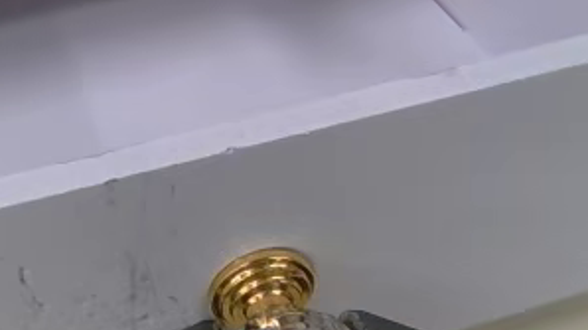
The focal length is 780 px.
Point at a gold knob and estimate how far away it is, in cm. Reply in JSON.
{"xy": [269, 281], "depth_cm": 9.3}
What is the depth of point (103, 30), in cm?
18.2
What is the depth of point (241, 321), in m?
0.093
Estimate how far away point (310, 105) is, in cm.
8.4
